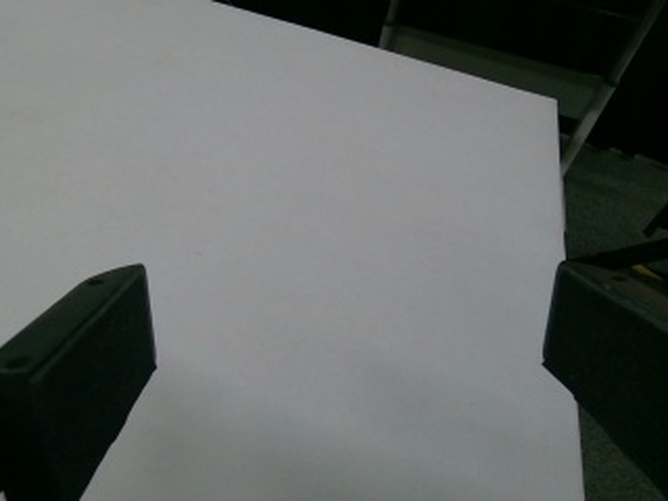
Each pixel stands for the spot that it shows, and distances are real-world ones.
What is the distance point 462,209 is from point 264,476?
0.188 m

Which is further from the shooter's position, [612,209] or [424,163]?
[612,209]

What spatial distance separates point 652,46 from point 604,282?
2393 millimetres

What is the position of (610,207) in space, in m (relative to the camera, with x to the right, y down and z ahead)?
(1.039, -0.161, 1.757)

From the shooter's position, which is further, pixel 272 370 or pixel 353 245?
pixel 353 245

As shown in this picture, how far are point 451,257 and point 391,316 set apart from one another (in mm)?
58

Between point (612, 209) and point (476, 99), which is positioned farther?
point (612, 209)

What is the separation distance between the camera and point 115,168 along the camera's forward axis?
9.10 inches

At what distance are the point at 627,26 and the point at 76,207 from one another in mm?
1893

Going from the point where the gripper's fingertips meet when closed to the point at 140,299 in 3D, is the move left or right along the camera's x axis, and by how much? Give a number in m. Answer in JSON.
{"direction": "left", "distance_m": 0.041}

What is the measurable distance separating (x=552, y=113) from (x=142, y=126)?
35.0cm

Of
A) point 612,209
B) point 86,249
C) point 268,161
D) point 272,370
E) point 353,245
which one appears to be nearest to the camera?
point 272,370

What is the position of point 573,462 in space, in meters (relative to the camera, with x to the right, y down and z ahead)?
(0.083, 0.074, 0.161)

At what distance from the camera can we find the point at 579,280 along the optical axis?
8.7cm

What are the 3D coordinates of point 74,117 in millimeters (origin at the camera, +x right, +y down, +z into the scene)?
(-154, -79, 260)

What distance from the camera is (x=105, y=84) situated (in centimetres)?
29.8

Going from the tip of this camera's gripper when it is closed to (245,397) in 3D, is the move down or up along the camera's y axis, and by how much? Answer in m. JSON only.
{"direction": "down", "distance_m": 0.042}

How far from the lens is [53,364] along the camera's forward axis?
60 millimetres

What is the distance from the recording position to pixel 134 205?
0.699ft

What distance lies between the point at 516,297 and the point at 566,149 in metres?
1.762

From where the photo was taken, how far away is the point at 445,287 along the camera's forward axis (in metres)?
0.215

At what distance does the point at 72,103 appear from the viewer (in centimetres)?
27.1

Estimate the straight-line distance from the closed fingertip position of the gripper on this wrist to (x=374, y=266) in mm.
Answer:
105

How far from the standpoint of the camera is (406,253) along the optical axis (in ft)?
0.746

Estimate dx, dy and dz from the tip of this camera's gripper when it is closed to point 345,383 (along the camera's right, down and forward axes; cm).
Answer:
(0.1, 4.0, 5.2)

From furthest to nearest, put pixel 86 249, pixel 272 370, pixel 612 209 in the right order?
pixel 612 209
pixel 86 249
pixel 272 370

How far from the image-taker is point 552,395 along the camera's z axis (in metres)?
0.182
